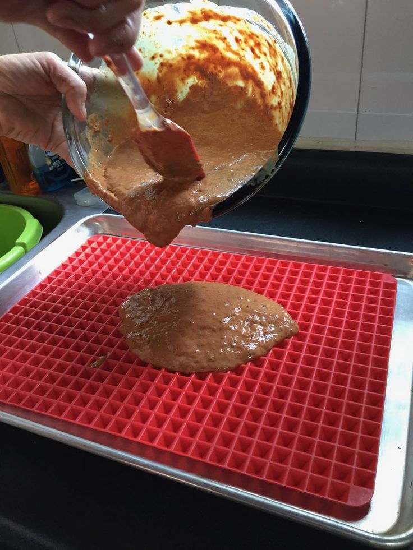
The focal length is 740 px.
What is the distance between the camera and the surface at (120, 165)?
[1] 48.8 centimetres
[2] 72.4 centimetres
[2] 72.4 centimetres
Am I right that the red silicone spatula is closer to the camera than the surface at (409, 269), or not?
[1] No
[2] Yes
[2] Yes
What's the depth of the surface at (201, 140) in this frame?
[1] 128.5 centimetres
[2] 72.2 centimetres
[2] 72.2 centimetres
